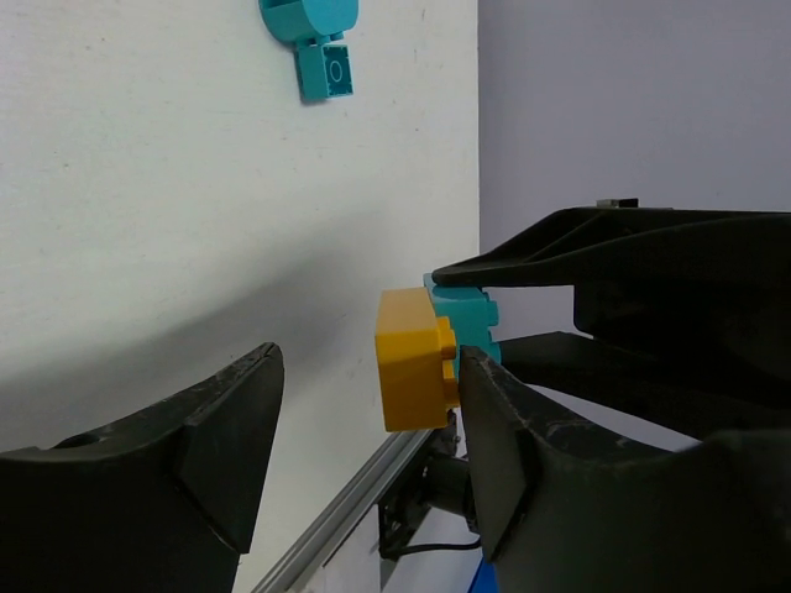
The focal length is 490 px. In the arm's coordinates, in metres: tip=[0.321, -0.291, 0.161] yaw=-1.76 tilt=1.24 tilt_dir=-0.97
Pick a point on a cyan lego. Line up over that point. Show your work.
Cyan lego: at (471, 309)
Where the gripper would land: (368, 355)
Error right in the picture ≈ 0.040 m
Error up in the picture ≈ 0.010 m
Picture right, in the arm's axes = (cos(yaw), sin(yaw)) = (cos(-1.76), sin(-1.76)) = (-0.188, -0.982)
Picture up, in the arm's axes = (-sin(yaw), cos(yaw)) = (0.982, -0.188)
Move = error right × picture right + error up × picture up = 0.040 × (-0.188, -0.982) + 0.010 × (0.982, -0.188) = (0.002, -0.041) m
Goal = tip + move = (0.321, -0.291) + (0.002, -0.041) = (0.323, -0.332) m
Distance to move = √(0.002² + (-0.041)²) = 0.041 m
Lined up to begin with (within 0.02 m)? 0.041 ≥ 0.02, so no
